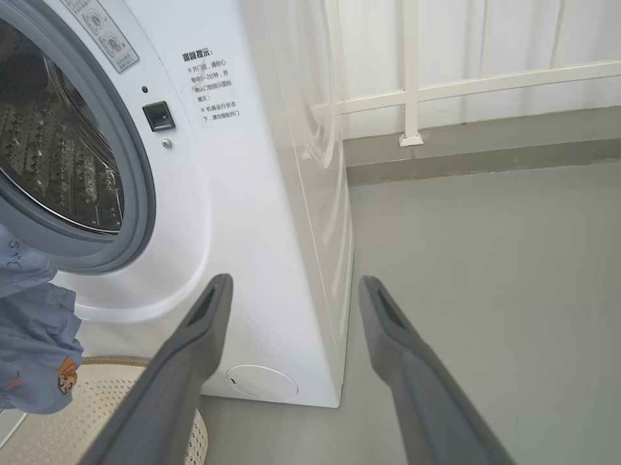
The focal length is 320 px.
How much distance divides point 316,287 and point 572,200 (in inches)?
28.82

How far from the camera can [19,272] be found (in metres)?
0.264

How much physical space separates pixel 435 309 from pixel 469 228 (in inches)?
9.82

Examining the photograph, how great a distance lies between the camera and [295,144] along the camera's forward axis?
28.0cm

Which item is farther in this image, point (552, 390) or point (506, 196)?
point (506, 196)

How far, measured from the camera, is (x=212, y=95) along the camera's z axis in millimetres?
213

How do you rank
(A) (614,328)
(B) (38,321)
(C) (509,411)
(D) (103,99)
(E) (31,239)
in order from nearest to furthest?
1. (D) (103,99)
2. (B) (38,321)
3. (E) (31,239)
4. (C) (509,411)
5. (A) (614,328)

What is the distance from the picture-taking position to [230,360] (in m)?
0.422

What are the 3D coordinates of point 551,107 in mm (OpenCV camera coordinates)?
(710, -369, 957)

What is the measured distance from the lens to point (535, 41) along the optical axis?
2.694 ft

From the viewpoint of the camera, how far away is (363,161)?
962 millimetres

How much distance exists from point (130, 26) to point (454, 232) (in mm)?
719

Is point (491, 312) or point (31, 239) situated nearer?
point (31, 239)

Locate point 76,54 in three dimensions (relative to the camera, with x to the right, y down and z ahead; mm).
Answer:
(-182, -140, 226)

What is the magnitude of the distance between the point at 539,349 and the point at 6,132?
34.37 inches

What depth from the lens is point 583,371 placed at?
0.462m

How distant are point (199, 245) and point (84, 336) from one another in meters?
0.306

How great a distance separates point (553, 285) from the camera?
58.4cm

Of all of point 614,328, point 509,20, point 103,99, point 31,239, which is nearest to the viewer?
point 103,99

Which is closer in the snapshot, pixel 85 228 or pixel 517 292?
pixel 85 228

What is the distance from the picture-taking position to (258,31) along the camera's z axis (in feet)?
0.675

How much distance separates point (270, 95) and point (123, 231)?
0.740ft

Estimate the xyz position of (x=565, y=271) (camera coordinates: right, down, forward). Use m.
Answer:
(0.468, 0.072, 0.603)
